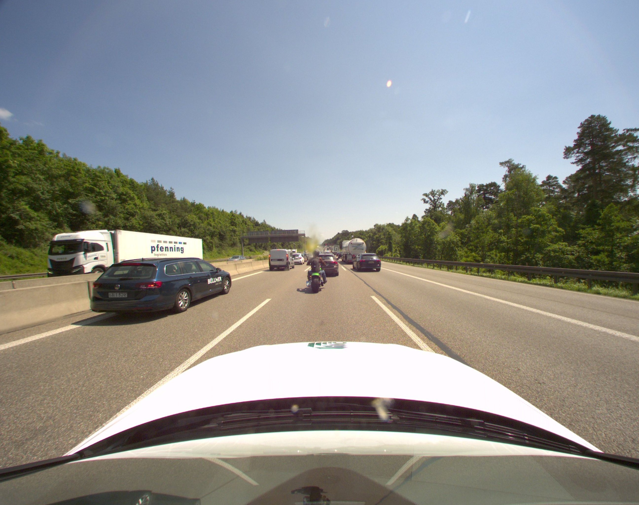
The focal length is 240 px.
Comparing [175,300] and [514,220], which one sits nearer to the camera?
[175,300]

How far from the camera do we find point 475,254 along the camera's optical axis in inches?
1139

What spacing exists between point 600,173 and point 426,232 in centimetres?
2424

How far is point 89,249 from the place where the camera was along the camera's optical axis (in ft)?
65.2

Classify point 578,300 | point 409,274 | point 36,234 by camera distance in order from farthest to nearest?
point 36,234
point 409,274
point 578,300

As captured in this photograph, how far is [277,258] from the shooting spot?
20591 mm

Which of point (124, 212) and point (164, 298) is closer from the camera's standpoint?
point (164, 298)

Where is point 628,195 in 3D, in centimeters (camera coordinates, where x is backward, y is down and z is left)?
(-3567, -817, -4547)

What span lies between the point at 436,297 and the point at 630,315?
13.1ft

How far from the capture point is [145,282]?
536cm

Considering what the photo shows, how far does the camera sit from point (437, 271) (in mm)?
18380

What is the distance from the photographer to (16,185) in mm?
25976

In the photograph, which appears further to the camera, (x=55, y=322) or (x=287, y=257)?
(x=287, y=257)

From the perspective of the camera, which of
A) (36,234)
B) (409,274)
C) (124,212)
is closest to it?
(409,274)

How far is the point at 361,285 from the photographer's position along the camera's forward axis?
11.0 m

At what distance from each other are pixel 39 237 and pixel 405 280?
43500 mm

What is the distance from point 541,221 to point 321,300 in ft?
103

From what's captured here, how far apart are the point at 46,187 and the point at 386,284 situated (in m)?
43.5

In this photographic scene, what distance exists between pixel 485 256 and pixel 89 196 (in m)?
57.3

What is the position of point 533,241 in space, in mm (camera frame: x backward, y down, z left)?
(-28284, -1113, -24747)

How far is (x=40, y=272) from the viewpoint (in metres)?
24.6

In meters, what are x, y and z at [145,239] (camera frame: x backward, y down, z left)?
(-23.10, -1.07, 17.28)

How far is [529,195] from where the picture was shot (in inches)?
1408
